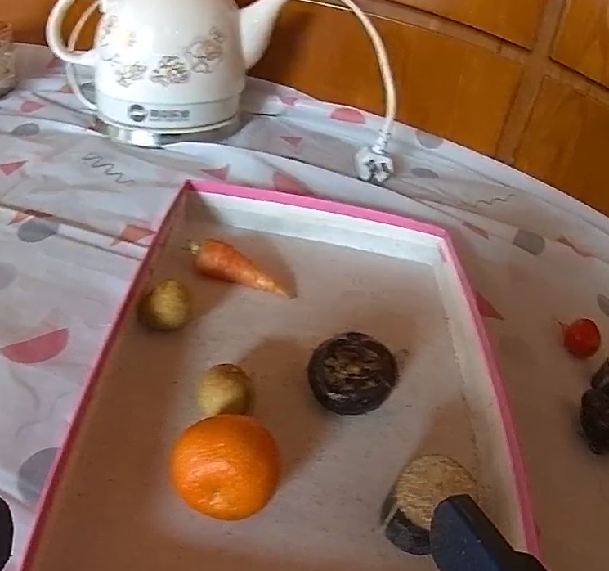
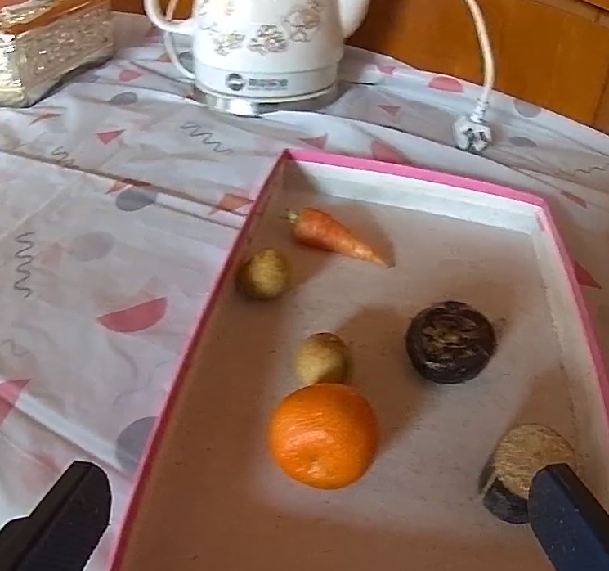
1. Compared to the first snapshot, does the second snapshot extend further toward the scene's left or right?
left
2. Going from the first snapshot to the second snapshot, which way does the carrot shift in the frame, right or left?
right
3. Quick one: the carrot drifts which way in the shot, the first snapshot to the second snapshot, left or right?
right
